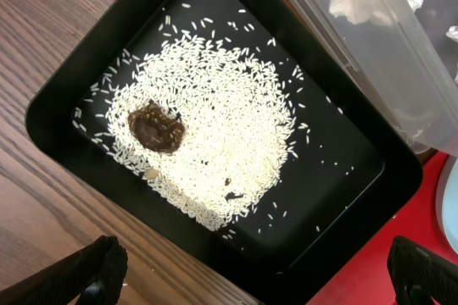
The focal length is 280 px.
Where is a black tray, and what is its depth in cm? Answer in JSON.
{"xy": [292, 257], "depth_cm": 28.5}
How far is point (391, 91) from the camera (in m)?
0.241
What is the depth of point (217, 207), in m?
0.256
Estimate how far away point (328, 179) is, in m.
0.269
